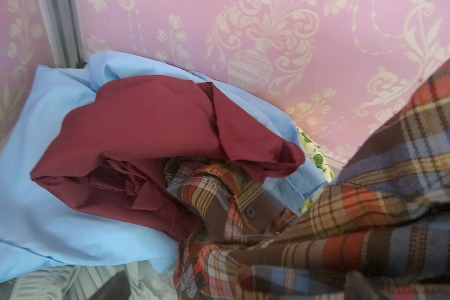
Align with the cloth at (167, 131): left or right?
Looks like left.
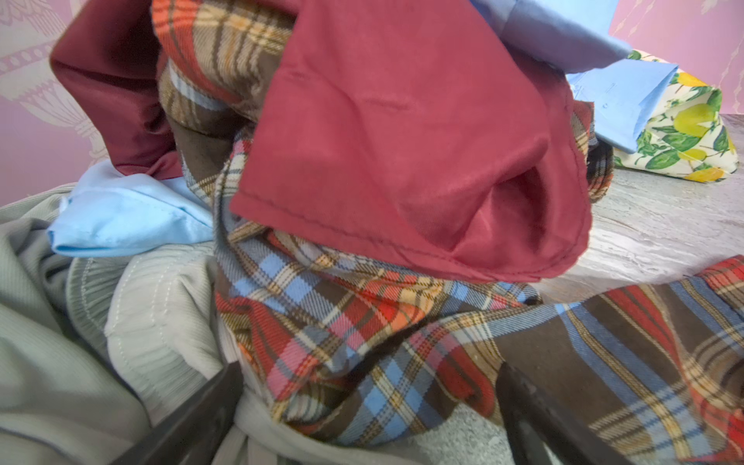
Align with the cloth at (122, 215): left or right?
Looks like left.
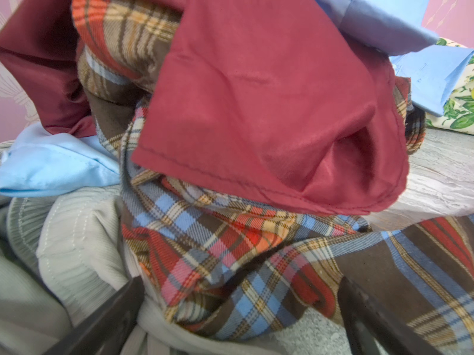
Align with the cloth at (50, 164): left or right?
Looks like left.
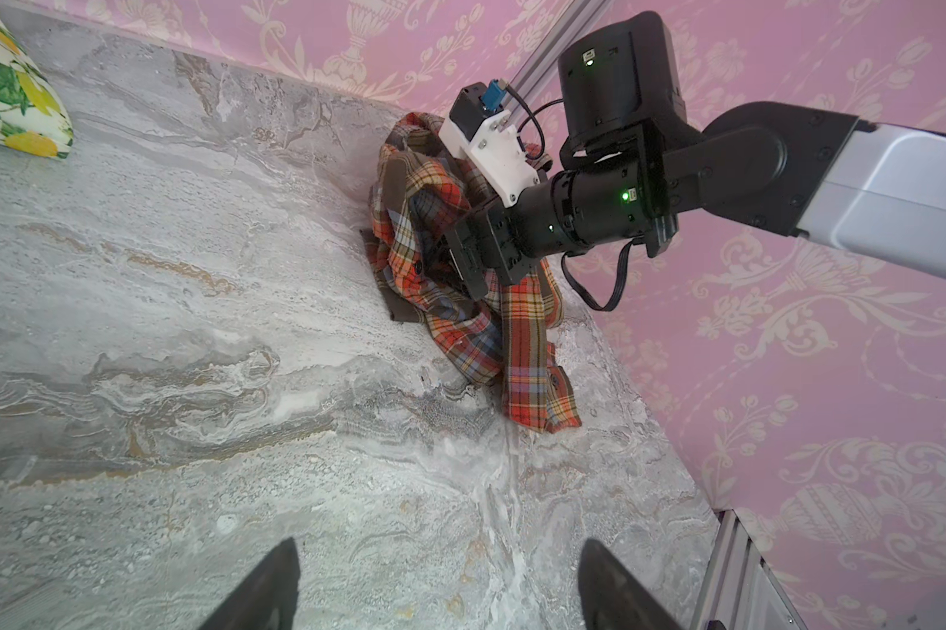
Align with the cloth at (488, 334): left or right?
Looks like right.
